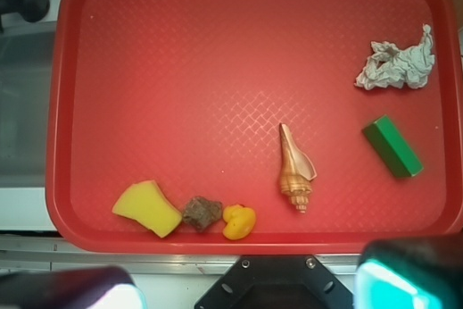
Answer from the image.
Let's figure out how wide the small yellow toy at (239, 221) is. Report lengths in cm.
2.7 centimetres
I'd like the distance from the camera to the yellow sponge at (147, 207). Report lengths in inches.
10.3 inches
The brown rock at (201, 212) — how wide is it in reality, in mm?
30 millimetres
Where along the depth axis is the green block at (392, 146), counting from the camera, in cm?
25.6 centimetres
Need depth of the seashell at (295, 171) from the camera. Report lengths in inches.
10.2 inches
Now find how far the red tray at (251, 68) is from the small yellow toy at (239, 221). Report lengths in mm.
150 millimetres
